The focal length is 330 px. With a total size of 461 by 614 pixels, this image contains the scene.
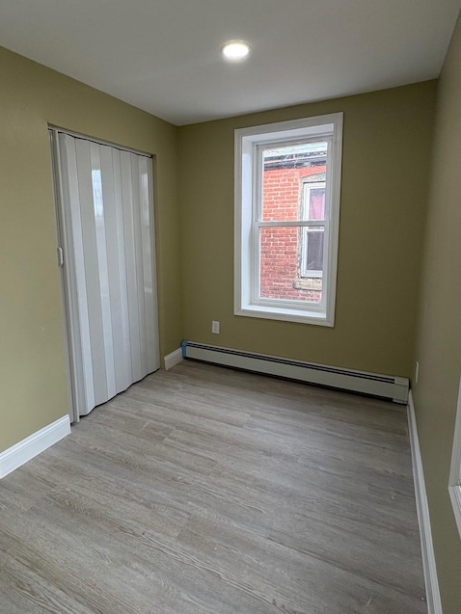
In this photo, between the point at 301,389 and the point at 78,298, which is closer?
the point at 78,298

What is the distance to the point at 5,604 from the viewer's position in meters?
1.28

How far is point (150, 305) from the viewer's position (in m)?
3.11

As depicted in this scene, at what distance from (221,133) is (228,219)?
79 cm

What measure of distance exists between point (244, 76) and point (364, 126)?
1.02m

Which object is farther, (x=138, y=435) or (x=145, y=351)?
(x=145, y=351)

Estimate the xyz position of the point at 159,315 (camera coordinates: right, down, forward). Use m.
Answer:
(-0.71, 0.07, 3.23)

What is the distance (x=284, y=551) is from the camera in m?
1.56

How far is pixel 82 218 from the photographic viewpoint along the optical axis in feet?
7.36

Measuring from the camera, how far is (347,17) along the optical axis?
4.92 ft

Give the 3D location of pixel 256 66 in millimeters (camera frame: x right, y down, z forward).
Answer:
(152, -1488, 1928)

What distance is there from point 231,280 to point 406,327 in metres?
1.50

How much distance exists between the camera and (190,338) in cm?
358

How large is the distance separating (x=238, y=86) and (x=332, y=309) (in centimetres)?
188

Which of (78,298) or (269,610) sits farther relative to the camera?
(78,298)

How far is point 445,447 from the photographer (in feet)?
4.35

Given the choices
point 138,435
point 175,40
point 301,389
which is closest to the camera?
point 175,40

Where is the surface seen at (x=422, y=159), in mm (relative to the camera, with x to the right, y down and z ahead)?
(1360, -1066, 2389)

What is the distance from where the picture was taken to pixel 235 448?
222 cm

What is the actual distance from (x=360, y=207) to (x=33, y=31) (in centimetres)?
238

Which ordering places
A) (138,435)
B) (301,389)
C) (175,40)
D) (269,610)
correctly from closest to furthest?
1. (269,610)
2. (175,40)
3. (138,435)
4. (301,389)

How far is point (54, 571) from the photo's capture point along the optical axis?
1.42 meters

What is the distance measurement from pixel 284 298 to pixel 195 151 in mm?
1661
